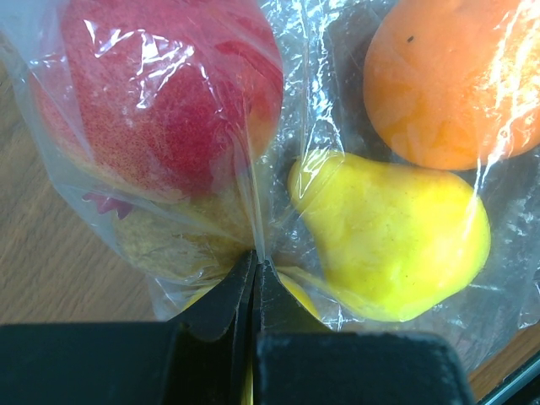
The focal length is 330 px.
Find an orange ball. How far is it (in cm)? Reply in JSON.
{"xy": [452, 67], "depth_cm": 11.8}
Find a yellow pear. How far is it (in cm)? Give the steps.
Position in the image: (402, 235)
Opposite edges: (307, 226), (485, 259)
Apparent size = sqrt((485 - 307)**2 + (259 - 226)**2) = 181 px
Real size ~ 8.2 cm
Distance = focal length * real size / apparent size = 330 * 8.2 / 181 = 15.0 cm
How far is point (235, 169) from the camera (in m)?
0.140
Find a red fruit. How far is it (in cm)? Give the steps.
Position in the image: (177, 79)
Opposite edges: (36, 101), (281, 101)
Apparent size = 281 - 36 = 245 px
Real size ~ 9.3 cm
Distance = focal length * real size / apparent size = 330 * 9.3 / 245 = 12.5 cm
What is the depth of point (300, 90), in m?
0.155
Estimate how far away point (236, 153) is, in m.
0.137
